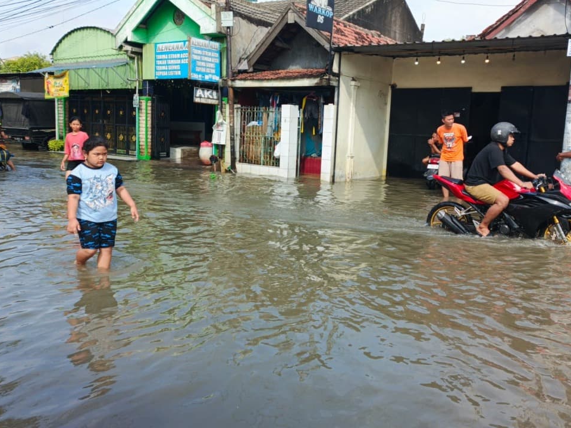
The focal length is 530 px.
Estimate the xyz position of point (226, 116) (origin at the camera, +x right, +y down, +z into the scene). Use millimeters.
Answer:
(-1917, -3195, 17625)

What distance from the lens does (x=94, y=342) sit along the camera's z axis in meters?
4.00

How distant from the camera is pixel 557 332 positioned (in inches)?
166

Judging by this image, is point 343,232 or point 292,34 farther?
point 292,34

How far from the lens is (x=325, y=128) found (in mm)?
14631

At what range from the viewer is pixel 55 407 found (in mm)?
3109

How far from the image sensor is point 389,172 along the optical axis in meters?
16.8

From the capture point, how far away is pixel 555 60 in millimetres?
13361

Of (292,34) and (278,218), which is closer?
(278,218)

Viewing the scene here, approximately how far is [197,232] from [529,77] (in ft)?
34.1

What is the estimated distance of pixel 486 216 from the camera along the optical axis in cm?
754

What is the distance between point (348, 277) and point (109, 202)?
2631 millimetres

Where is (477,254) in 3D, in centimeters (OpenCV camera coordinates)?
(246, 52, 676)

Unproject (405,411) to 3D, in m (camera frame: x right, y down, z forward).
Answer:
(0.70, 1.14, 3.06)

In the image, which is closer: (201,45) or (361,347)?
(361,347)

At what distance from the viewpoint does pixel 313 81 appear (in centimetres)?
1449

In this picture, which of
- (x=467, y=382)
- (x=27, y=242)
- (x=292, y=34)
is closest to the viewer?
(x=467, y=382)

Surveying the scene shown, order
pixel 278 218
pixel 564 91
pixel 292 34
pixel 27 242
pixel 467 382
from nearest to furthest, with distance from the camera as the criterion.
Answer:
pixel 467 382 < pixel 27 242 < pixel 278 218 < pixel 564 91 < pixel 292 34

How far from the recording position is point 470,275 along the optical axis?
19.1 feet

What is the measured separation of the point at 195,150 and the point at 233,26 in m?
6.34

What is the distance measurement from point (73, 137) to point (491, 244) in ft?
25.1

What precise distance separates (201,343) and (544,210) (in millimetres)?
5140

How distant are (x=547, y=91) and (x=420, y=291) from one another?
10.6 metres
